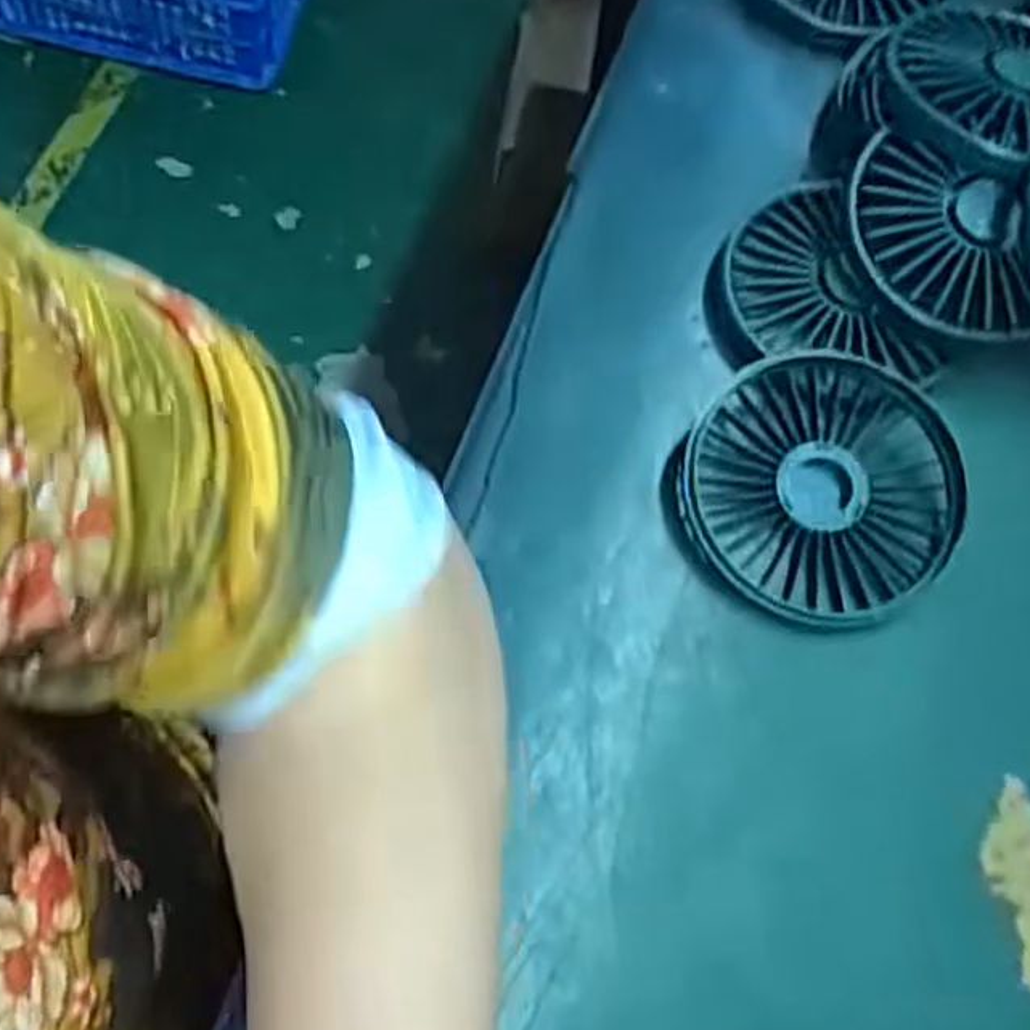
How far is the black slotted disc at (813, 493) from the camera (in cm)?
34.5
